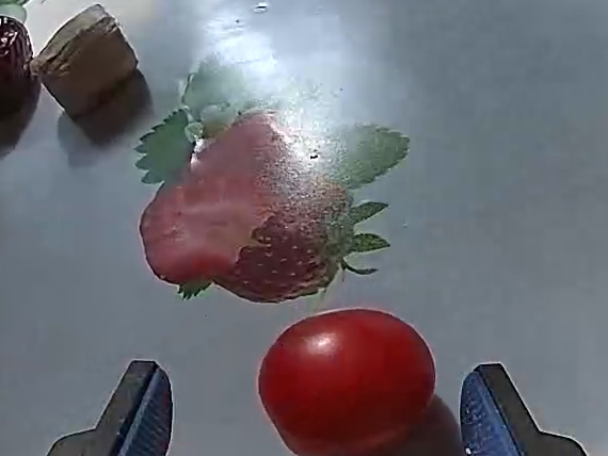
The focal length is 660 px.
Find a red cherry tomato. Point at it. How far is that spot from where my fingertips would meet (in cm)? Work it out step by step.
Where the fingertips would meet: pixel (317, 385), depth ~ 12.9 cm
Red cherry tomato: pixel (349, 380), depth ~ 10.8 cm
Ahead = object depth - fingertip depth = 10.8 - 12.9 = -2.1 cm
Right of the fingertips ~ 0.5 cm
Down from the fingertips ~ -0.7 cm
Total distance = sqrt(ahead**2 + right**2 + down**2) = sqrt((-2.1)**2 + 0.5**2 + (-0.7)**2) = 2.3 cm
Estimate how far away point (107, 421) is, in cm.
9.6
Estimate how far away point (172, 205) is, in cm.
17.6
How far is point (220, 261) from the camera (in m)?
0.161
